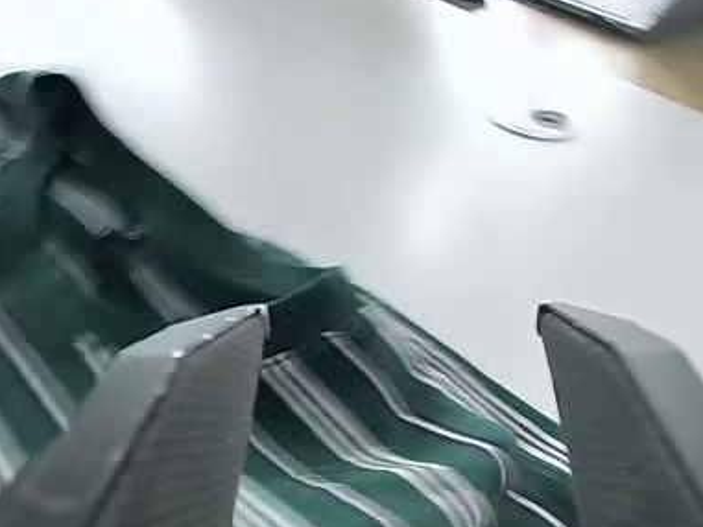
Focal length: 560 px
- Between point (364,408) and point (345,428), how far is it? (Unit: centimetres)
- about 1.0 cm
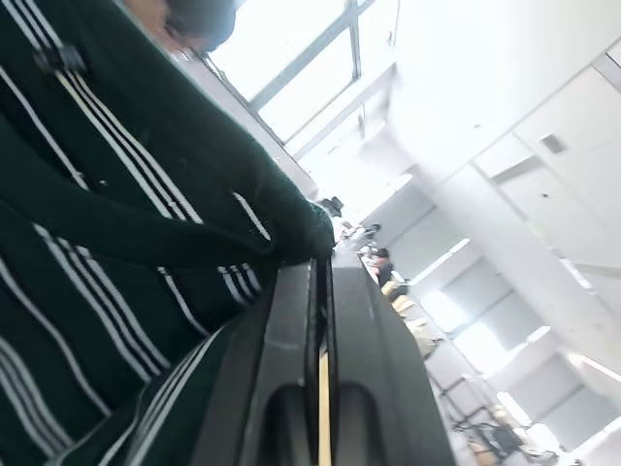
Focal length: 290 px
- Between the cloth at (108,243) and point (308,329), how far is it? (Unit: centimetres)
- about 7.5 cm
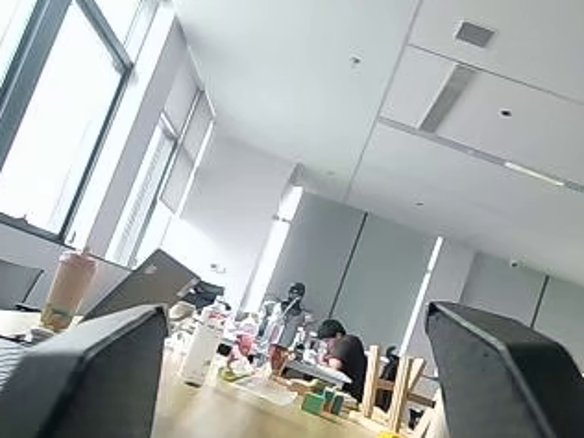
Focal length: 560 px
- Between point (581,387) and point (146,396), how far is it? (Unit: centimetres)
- about 6.5 cm
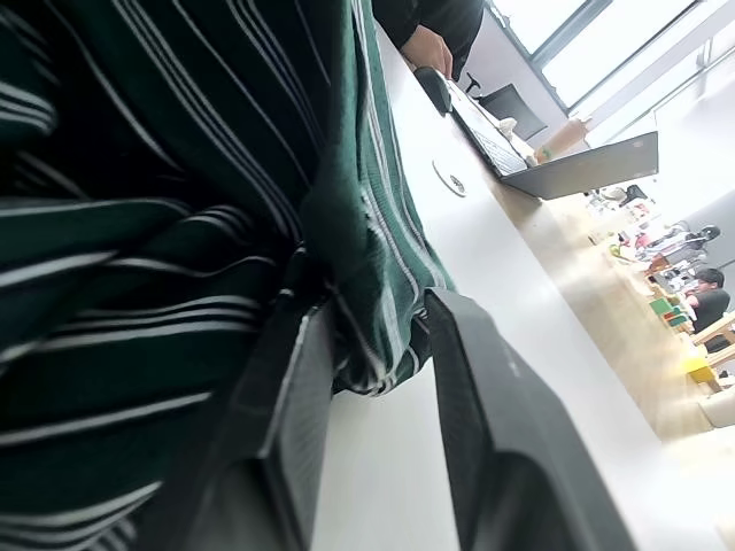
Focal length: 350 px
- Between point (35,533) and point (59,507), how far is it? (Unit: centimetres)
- about 0.6 cm
